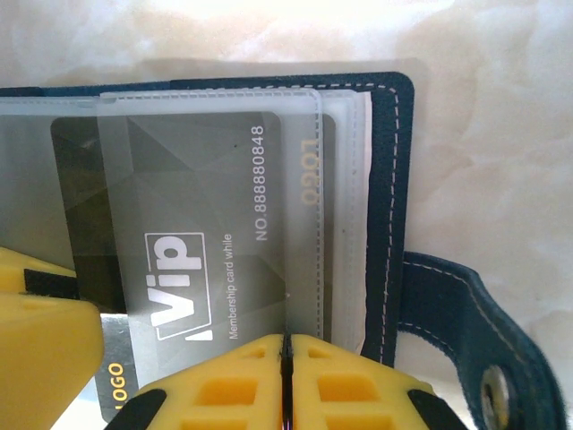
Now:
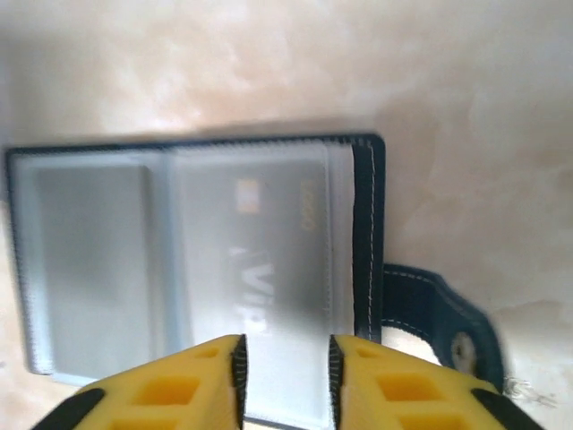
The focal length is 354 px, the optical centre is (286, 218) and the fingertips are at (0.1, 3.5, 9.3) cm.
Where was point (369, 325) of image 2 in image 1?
[383, 326]
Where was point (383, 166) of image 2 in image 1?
[410, 121]
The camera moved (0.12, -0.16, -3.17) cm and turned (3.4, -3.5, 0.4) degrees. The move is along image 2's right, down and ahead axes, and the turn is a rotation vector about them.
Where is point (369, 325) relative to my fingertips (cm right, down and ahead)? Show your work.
Match in image 1: (383, 326)
Lens distortion: small
With the camera's turn undone = (383, 326) rotated by (-3.4, 3.5, -0.4) degrees = (410, 351)
Parallax in x = 410 − 369 = 41 px
Pixels from centre = 410 − 286 = 124 px
Depth = (focal length × move right − pixels from centre × move ahead) / parallax = (354 × 0.12 − 124 × (-3.17)) / 41 = (42.48 − (-393.08)) / 41 = 435.56 / 41 = 10.6 cm
Right of the camera = (x − centre x) × depth / focal length = (369 − 286) × 10.6 / 354 = 2.5 cm
Down from the camera = (y − centre y) × depth / focal length = (325 − 218) × 10.6 / 354 = 3.2 cm
Offset = (right, down, depth) − fingertips = (2.5, 3.2, 10.6) − (0.1, 3.5, 9.3) = (2.4, -0.3, 1.3) cm
Between the fingers? maybe
